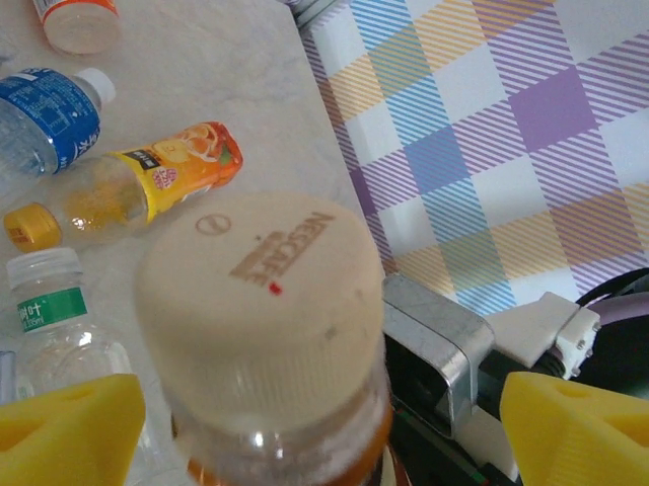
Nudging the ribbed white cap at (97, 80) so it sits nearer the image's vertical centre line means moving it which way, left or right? right
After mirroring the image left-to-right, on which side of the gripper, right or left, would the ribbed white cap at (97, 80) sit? right
